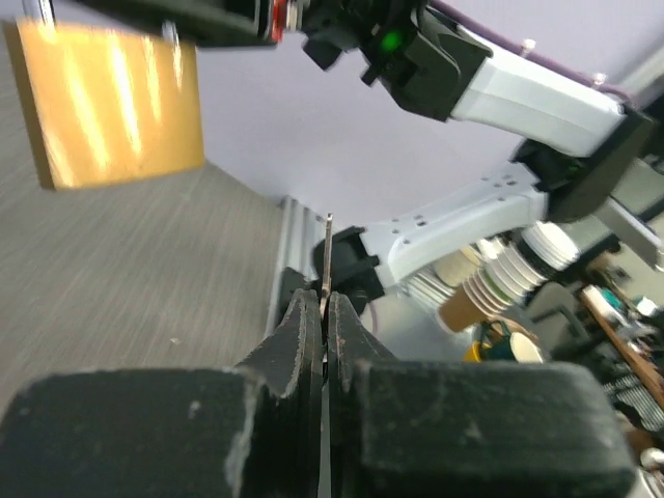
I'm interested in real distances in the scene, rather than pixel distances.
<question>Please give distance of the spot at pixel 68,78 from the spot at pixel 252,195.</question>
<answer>0.565m</answer>
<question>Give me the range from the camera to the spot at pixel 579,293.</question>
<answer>2.841m</answer>
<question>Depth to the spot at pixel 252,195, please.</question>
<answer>0.685m</answer>
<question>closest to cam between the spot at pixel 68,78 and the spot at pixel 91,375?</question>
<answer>the spot at pixel 91,375</answer>
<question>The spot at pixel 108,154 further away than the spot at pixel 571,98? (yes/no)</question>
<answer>no</answer>
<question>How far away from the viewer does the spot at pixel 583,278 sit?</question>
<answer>4.180m</answer>
